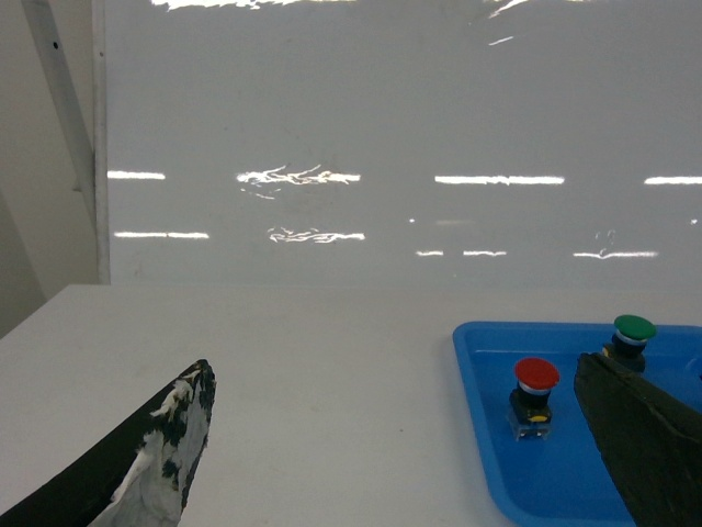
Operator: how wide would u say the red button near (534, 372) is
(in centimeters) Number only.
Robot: 3.8
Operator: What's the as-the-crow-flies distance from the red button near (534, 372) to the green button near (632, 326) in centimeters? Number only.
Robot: 14.3
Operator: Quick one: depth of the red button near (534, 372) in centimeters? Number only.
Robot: 39.6
